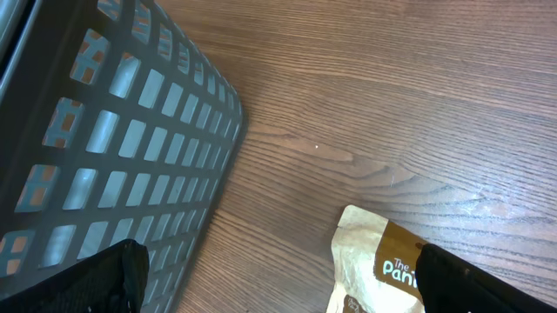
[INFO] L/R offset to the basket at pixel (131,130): Left by 0.096 m.
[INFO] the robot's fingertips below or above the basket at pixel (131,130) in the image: Below.
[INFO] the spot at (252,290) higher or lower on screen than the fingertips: Lower.
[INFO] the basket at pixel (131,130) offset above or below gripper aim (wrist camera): Up by 0.007 m.
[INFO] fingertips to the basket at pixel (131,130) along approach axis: 0.101 m.
